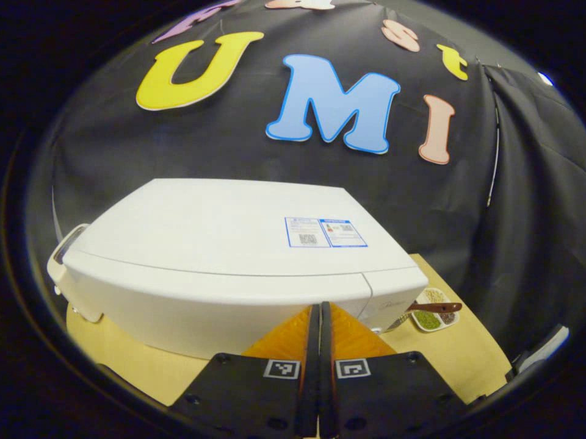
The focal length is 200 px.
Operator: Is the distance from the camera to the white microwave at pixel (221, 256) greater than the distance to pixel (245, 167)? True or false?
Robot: false
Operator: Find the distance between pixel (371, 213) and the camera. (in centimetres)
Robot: Pixel (371, 213) sits about 57.5 centimetres away.
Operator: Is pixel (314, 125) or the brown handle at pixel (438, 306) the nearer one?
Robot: That would be the brown handle at pixel (438, 306).
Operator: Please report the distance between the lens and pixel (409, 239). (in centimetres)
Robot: Roughly 62.6 centimetres from the viewpoint.
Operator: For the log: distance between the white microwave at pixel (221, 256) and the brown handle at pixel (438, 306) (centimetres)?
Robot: About 32.9 centimetres, straight-line.
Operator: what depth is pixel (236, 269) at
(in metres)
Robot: Pixel (236, 269) sits about 0.158 metres away.
